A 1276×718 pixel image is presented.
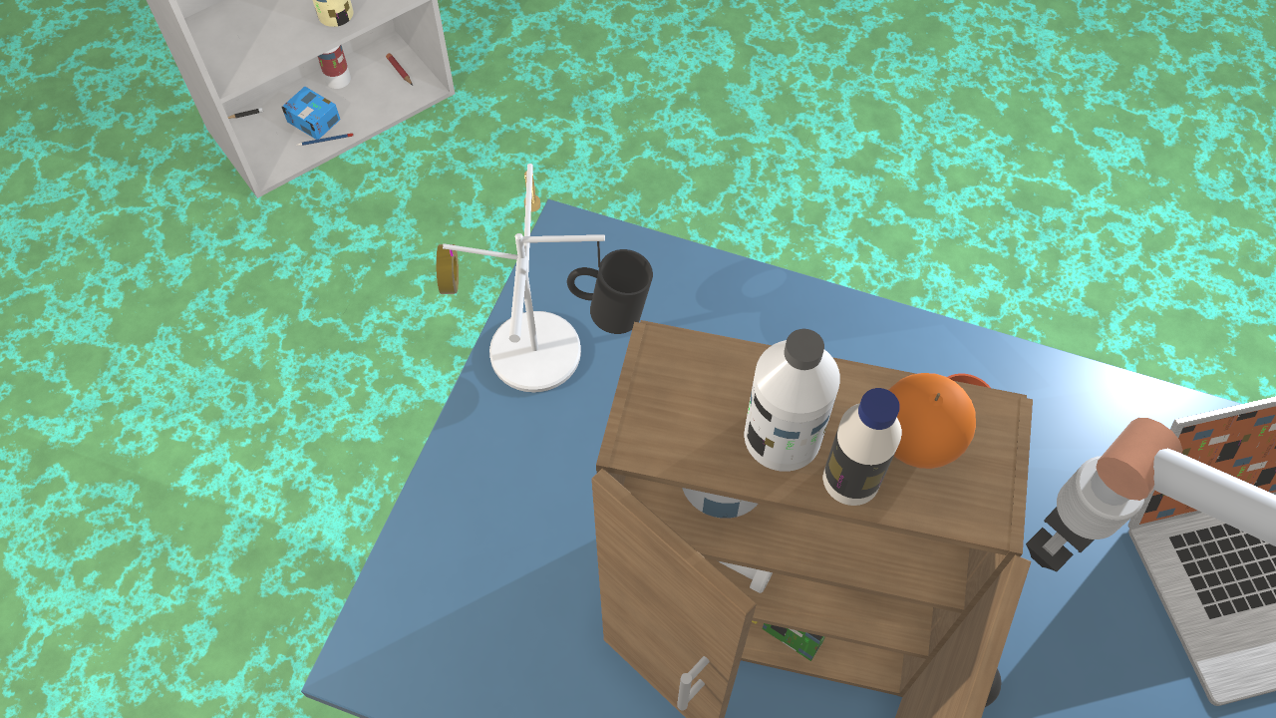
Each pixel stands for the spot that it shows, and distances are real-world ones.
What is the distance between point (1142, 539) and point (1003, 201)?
1.274 m

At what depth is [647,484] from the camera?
3.935 ft

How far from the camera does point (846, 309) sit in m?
1.695

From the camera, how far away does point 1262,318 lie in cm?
247.6

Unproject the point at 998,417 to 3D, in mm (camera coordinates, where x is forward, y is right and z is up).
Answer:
(1060, 325, -53)

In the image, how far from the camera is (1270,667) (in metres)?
1.426

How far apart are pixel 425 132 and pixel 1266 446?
1.909 m

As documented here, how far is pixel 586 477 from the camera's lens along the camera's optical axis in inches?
61.51

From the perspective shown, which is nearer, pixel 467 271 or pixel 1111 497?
pixel 1111 497

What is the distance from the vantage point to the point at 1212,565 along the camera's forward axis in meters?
1.490

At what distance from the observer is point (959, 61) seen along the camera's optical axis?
284.0 centimetres

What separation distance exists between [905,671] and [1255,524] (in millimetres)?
487

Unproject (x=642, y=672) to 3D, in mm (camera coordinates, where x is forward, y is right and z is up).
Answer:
(1412, 5, -377)

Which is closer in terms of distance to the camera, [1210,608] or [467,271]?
[1210,608]

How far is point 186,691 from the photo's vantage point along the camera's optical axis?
6.827 feet

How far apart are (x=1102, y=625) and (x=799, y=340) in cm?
79.2

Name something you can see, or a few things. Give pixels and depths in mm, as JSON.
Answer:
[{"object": "bottle", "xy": [791, 401], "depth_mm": 933}, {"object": "mug", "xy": [622, 278], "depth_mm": 1544}]

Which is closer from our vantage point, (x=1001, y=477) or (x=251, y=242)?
(x=1001, y=477)
